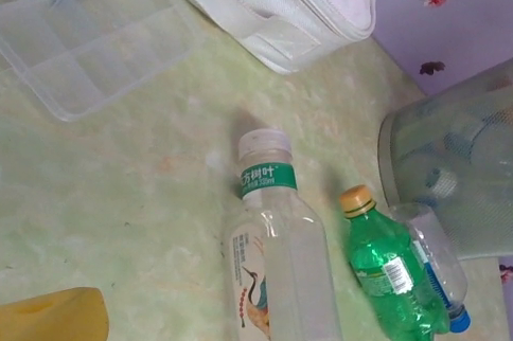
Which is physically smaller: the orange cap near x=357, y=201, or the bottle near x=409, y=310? the orange cap
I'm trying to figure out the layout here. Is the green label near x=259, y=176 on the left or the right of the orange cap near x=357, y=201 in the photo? left
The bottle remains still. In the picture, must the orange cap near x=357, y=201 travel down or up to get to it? down
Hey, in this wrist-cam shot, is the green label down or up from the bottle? up
